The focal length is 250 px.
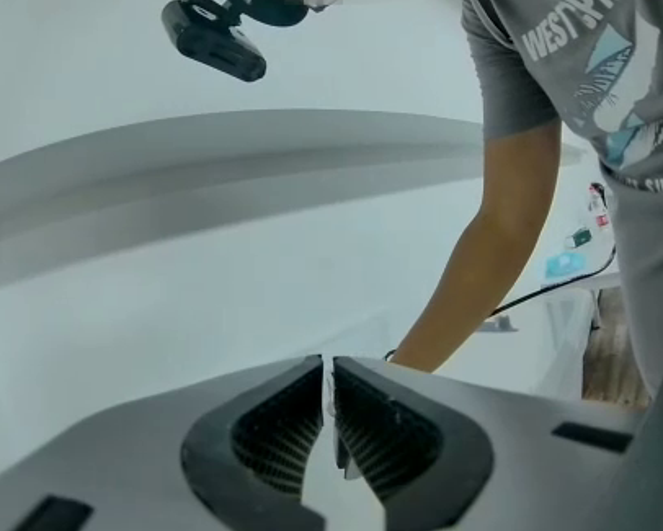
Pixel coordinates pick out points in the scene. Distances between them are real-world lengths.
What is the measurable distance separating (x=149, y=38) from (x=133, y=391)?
0.683 metres

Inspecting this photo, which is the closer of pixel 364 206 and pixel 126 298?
pixel 126 298

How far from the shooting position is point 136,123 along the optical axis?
0.284 meters

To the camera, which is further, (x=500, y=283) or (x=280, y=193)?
(x=280, y=193)

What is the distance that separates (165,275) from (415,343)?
452 millimetres

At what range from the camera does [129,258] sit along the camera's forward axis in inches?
15.60

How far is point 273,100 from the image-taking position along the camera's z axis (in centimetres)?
38.2

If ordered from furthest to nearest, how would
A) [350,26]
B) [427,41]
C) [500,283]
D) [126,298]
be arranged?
1. [427,41]
2. [350,26]
3. [126,298]
4. [500,283]

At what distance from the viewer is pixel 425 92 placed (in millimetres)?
587

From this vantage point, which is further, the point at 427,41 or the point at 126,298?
the point at 427,41

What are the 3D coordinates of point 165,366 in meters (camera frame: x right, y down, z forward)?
(-0.308, 0.198, 0.405)

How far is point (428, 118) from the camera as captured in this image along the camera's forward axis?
59.6 centimetres

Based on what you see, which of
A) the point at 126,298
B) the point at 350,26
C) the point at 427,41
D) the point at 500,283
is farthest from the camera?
the point at 427,41

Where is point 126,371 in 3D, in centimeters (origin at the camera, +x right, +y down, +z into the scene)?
(-37.5, 20.8, 37.0)

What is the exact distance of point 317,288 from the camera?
1.860ft

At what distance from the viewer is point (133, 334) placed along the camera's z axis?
386 millimetres

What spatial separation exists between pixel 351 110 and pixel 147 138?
0.400 metres

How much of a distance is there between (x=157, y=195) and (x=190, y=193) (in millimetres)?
68

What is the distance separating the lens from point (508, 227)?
0.923ft

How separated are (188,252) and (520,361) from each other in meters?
1.234

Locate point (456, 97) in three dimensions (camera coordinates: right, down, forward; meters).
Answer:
(0.435, -0.568, 0.673)

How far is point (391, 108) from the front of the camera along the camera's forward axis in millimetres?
512

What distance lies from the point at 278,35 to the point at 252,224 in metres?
0.434
